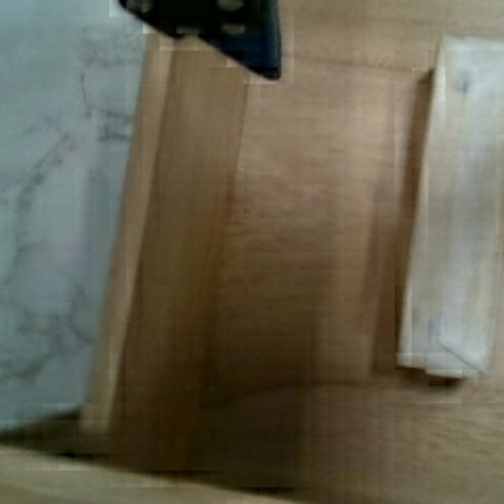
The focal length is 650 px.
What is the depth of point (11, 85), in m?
0.320
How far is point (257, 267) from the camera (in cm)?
26.1
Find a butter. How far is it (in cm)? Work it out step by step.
Location: (465, 204)
Edges: (440, 376), (481, 39)
Size in pixels = sqrt((481 - 440)^2 + (376 - 39)^2) = 339 px
True size: about 11.9 cm
Distance = focal length * true size / size in pixels = 650 * 11.9 / 339 = 22.8 cm
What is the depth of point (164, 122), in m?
0.189
